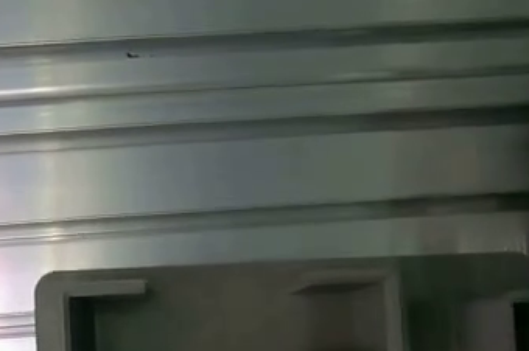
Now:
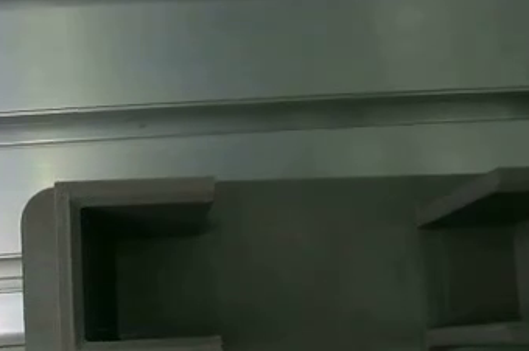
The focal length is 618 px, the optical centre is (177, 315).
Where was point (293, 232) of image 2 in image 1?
[206, 297]
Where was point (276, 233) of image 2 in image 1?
[195, 298]
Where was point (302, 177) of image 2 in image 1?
[215, 260]
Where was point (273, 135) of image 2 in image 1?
[195, 233]
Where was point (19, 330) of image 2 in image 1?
out of view
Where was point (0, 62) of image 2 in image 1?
[19, 188]
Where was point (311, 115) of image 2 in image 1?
[222, 218]
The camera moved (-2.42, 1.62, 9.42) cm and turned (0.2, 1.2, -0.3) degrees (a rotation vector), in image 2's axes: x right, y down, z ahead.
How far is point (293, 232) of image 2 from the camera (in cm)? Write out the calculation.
Match in image 1: (206, 297)
Lens distortion: small
With the camera's turn undone = (206, 297) rotated by (-0.2, -1.2, 0.3) degrees = (193, 299)
Shift in x = 193 - 293 = -100 px
Pixels from centre = 193 - 177 = 16 px
Depth = (focal length * move right - pixels from centre * move ahead) / shift = (618 * (-2.42) - 16 * 9.42) / (-100) = (-1495.56 - 150.72) / (-100) = -1646.28 / (-100) = 16.5 cm
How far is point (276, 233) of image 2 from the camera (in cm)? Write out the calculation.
Match in image 1: (195, 298)
Lens distortion: small
With the camera's turn undone = (195, 298) rotated by (-0.2, -1.2, 0.3) degrees = (182, 300)
Shift in x = 182 - 276 = -94 px
Pixels from centre = 182 - 177 = 5 px
Depth = (focal length * move right - pixels from centre * move ahead) / shift = (618 * (-2.42) - 5 * 9.42) / (-94) = (-1495.56 - 47.1) / (-94) = -1542.66 / (-94) = 16.4 cm
